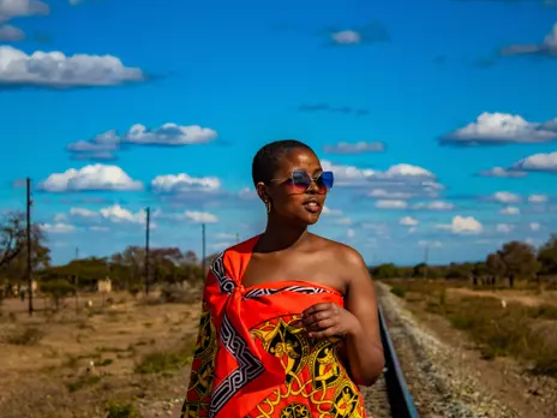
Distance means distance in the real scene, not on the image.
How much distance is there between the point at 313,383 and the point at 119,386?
1459cm

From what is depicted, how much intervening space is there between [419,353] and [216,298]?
56.8 feet

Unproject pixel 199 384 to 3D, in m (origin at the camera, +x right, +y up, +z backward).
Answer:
(-0.25, -0.56, -3.63)

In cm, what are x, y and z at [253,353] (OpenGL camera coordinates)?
(-7, -43, -339)

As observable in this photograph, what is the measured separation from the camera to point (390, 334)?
26.4 m

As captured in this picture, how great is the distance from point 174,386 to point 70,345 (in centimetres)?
1423

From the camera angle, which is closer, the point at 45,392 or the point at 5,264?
the point at 45,392

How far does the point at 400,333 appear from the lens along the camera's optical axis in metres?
26.7

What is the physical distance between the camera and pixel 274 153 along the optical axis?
3.61 metres

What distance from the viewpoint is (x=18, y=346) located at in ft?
95.8

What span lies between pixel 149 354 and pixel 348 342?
1977 cm

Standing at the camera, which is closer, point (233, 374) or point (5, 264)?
point (233, 374)

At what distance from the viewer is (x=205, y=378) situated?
361 centimetres

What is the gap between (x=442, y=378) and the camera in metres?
15.9

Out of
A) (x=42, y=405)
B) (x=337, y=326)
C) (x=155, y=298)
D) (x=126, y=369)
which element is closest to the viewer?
(x=337, y=326)

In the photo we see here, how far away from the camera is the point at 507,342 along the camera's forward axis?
23825 mm

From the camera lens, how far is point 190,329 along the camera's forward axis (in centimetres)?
3536

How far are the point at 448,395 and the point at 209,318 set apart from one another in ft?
34.7

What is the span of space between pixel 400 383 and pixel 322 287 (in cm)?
965

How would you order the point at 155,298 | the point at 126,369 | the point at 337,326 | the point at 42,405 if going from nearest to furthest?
the point at 337,326 → the point at 42,405 → the point at 126,369 → the point at 155,298

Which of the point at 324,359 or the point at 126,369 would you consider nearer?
the point at 324,359

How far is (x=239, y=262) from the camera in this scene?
361 cm

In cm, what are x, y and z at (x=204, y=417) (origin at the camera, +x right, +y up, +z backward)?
(-23, -66, -359)
